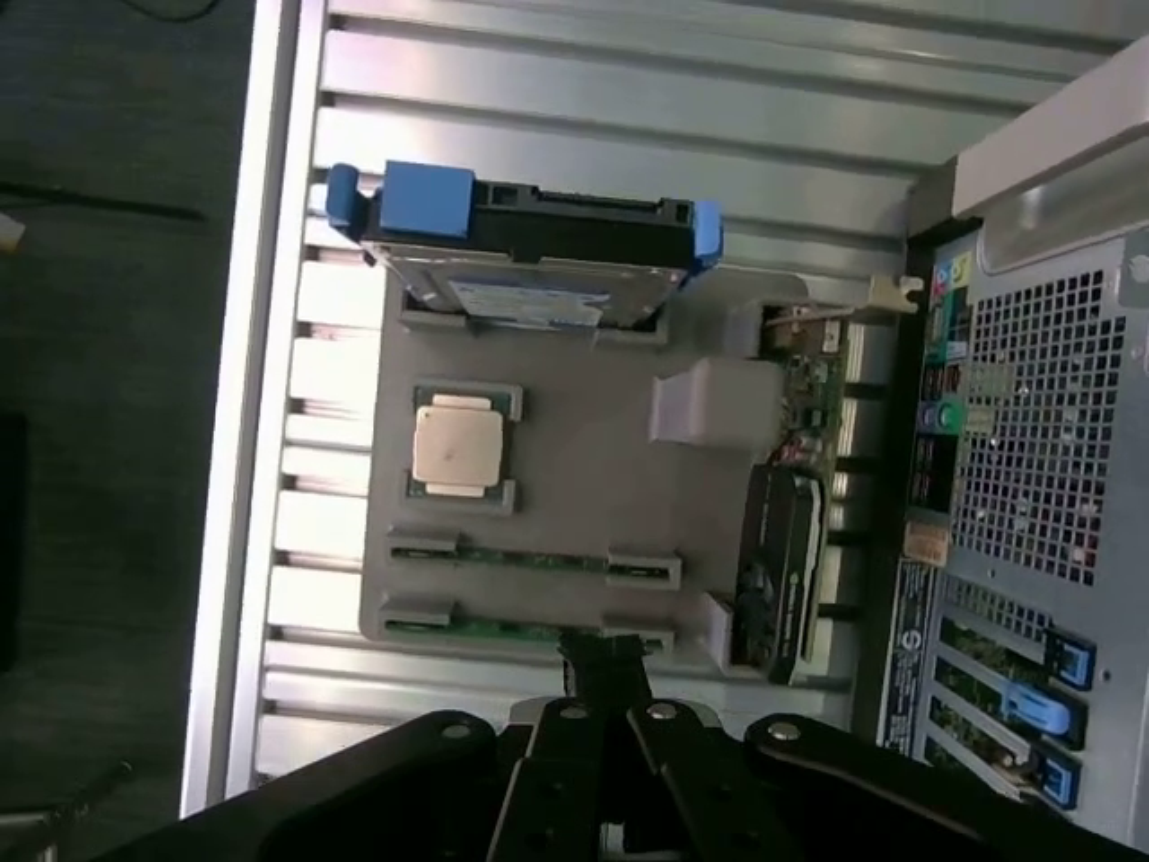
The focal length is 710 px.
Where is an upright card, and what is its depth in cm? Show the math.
Location: (785, 539)
Endpoints: (765, 674), (790, 467)
Span in the image = √((790 − 765)² + (674 − 467)²) = 209 px
Physical span ≈ 9.1 cm
Depth = focal length × physical span ÷ span in the image = 710 × 9.1 ÷ 209 = 30.9 cm
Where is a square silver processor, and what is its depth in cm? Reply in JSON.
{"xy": [453, 446], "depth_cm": 34.9}
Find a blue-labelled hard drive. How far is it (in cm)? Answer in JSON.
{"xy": [530, 263], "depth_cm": 21.5}
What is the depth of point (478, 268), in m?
0.228
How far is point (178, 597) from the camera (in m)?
1.206
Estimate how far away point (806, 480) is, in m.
0.301
